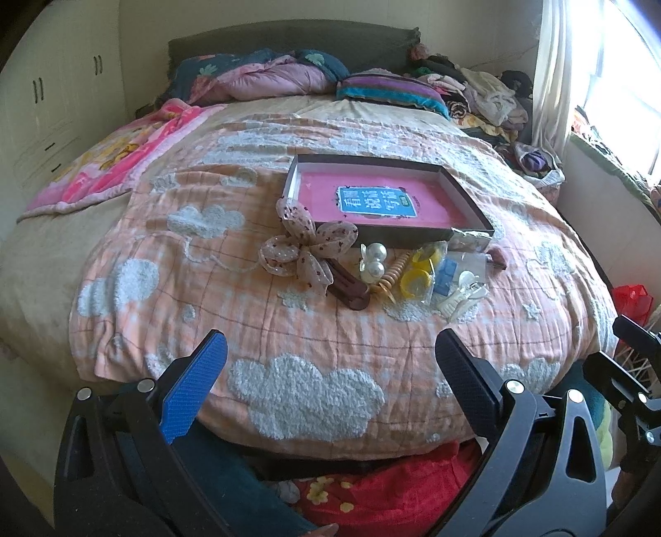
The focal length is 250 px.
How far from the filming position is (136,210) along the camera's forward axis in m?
0.37

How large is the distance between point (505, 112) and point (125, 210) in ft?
6.80

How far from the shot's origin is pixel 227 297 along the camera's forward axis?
0.868 feet

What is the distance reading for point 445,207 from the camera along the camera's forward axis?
0.41m

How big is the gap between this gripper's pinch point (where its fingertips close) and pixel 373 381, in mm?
128

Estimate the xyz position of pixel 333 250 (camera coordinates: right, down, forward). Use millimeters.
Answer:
(4, -14, 271)

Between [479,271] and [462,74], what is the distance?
201.7 cm

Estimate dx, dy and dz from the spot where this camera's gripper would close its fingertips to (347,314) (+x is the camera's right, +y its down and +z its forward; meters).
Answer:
(0.018, 0.019, 0.131)

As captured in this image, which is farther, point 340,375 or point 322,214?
point 322,214

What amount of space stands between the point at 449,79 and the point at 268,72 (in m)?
1.20

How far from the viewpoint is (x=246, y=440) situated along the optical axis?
0.21m

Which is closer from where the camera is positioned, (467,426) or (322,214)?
(467,426)

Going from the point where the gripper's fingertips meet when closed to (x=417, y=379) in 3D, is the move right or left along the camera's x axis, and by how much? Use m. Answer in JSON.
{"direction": "right", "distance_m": 0.087}

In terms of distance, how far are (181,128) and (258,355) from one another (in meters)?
0.89

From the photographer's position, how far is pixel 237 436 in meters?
0.21

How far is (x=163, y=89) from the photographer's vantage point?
1.63 metres

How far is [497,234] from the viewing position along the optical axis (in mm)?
363

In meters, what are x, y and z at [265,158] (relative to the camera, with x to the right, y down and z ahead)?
(-0.142, -0.229, 0.512)

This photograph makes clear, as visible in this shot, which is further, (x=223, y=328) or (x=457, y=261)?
(x=457, y=261)

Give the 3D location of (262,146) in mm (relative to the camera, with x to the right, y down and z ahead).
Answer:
(-159, -276, 541)

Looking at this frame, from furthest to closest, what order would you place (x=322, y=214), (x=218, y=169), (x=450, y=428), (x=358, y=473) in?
1. (x=218, y=169)
2. (x=322, y=214)
3. (x=358, y=473)
4. (x=450, y=428)

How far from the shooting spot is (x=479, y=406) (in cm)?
6.6

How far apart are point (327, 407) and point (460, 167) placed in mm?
621

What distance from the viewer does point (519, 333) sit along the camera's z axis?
24.9 cm

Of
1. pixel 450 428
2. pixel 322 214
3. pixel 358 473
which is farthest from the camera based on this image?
pixel 322 214

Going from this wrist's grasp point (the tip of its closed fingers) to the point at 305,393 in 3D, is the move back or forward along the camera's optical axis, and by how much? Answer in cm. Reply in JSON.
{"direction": "forward", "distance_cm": 8.5}

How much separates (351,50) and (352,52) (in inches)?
0.81
